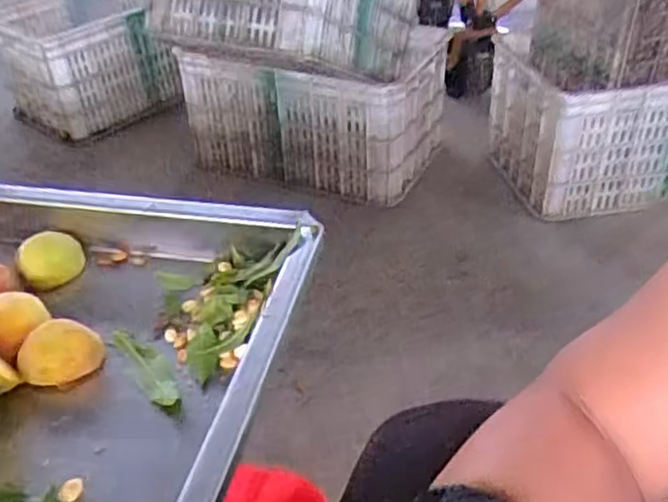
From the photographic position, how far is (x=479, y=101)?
1809 millimetres

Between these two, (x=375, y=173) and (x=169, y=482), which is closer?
(x=169, y=482)

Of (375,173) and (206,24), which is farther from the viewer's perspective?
(375,173)

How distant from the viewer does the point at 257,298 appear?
55.4cm

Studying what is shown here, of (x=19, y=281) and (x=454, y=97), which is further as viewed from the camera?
(x=454, y=97)

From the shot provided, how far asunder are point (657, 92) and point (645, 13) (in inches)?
6.38

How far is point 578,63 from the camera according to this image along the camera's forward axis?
135.3 centimetres

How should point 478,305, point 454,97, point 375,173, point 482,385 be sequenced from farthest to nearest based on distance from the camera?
point 454,97 > point 375,173 > point 478,305 > point 482,385

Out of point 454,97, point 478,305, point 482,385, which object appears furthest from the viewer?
point 454,97

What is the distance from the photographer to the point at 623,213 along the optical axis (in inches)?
55.55

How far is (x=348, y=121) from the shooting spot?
1446mm

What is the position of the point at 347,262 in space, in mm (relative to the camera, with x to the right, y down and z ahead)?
(27, 22, 1287)

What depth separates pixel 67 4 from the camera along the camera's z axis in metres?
1.92

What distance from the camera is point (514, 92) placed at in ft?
4.81

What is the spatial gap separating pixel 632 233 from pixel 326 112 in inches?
26.46

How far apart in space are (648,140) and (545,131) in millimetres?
223

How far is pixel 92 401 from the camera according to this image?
0.52 metres

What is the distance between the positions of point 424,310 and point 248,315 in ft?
2.23

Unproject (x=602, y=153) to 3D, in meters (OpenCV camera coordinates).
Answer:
(0.533, -0.193, 1.341)

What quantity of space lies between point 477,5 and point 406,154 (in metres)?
0.69

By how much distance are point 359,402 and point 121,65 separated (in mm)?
1097

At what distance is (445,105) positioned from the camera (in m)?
1.68

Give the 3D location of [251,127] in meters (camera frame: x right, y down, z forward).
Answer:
(-0.193, -0.289, 1.621)
